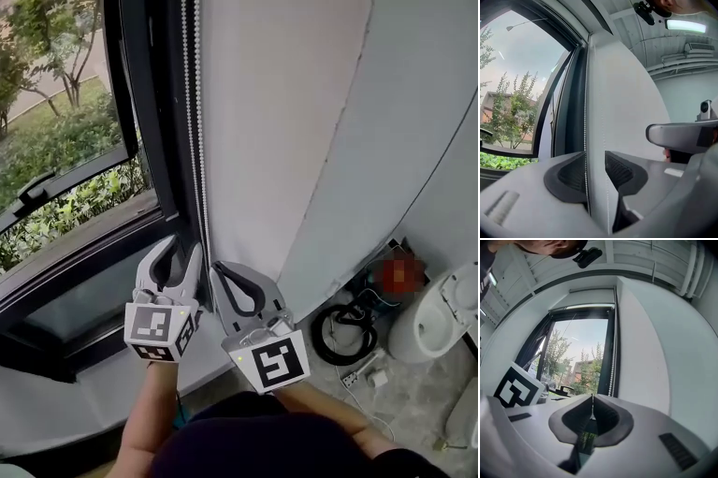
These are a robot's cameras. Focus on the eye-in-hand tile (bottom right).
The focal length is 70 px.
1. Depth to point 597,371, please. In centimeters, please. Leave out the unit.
52.4
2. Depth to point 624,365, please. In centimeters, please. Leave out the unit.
24.2
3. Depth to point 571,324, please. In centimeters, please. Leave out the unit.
66.5
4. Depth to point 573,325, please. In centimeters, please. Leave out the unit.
65.7
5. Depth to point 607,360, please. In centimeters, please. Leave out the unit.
34.2
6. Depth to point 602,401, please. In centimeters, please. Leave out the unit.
8.1
